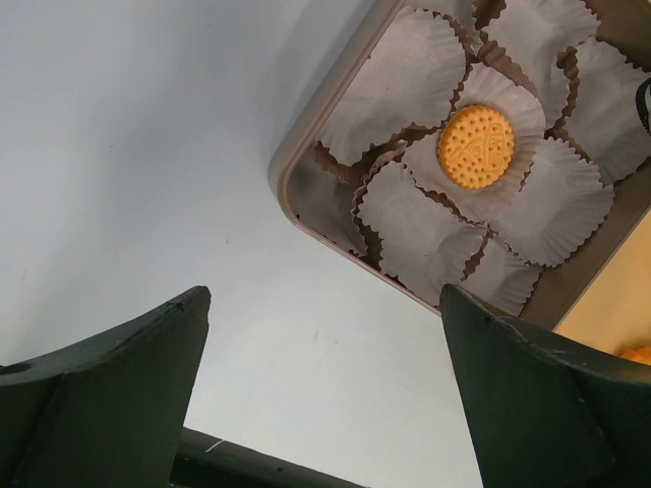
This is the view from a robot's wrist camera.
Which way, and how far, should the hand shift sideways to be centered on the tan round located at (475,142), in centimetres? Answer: 8.9 centimetres right.
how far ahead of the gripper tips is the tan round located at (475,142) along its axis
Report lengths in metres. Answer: Approximately 0.115 metres.
